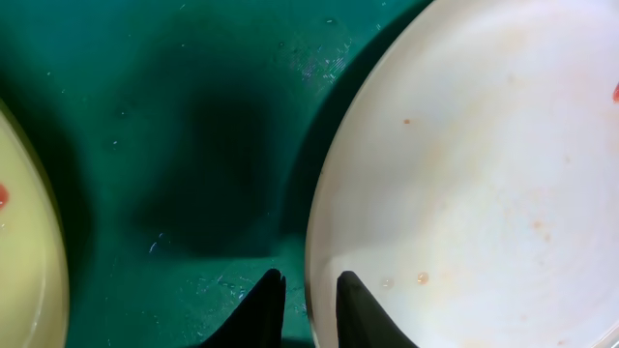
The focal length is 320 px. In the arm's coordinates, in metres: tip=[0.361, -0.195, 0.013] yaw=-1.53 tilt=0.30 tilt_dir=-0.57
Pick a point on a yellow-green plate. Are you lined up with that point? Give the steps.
Yellow-green plate: pixel (23, 252)
Going straight down, the gripper lands at: (300, 262)
Gap right in the image ≈ -0.083 m
Gap up in the image ≈ 0.010 m
Image right, in the arm's axes = (cos(yaw), sin(yaw)) = (cos(-1.53), sin(-1.53)) = (0.041, -0.999)
Image up, in the arm's axes = (-sin(yaw), cos(yaw)) = (0.999, 0.041)
Move = gap right × image right + gap up × image up = -0.083 × (0.041, -0.999) + 0.010 × (0.999, 0.041) = (0.007, 0.083) m
Target = tip + move = (0.361, -0.195) + (0.007, 0.083) = (0.368, -0.112) m
Distance to move = √(0.007² + 0.083²) = 0.083 m
Lined up (within 0.02 m)? 0.083 ≥ 0.02, so no
